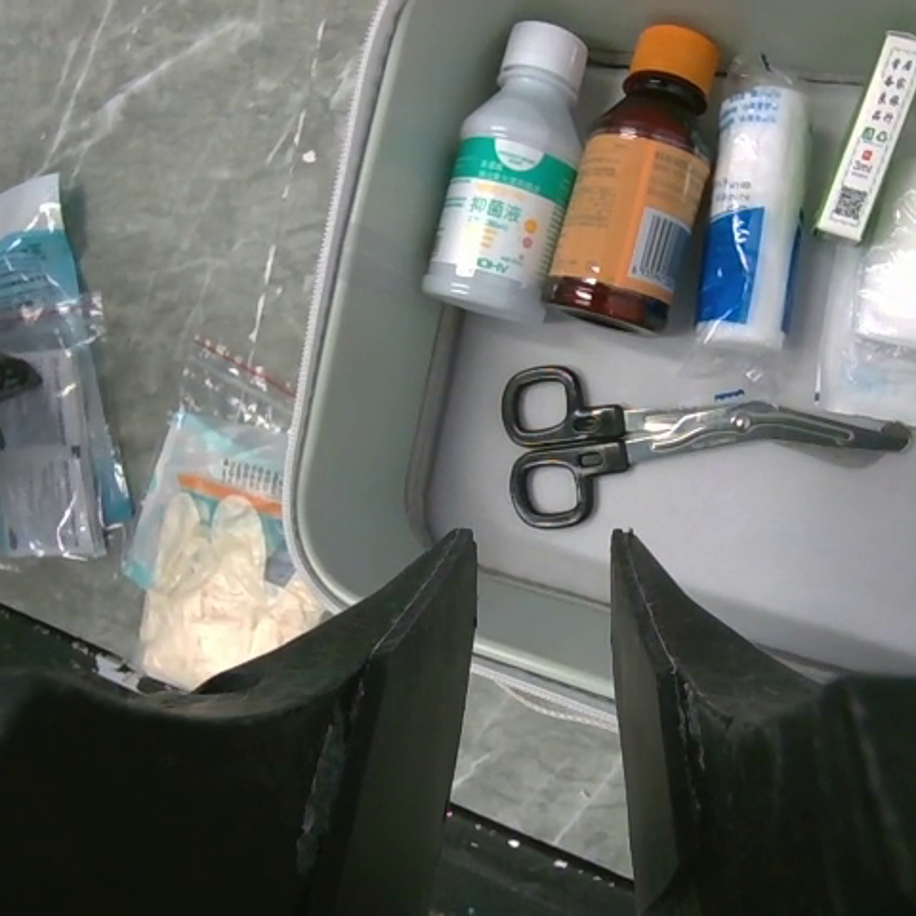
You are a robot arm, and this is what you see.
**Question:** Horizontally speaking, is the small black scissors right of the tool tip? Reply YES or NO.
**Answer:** YES

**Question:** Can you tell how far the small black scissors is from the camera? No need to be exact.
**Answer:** approx. 0.28 metres

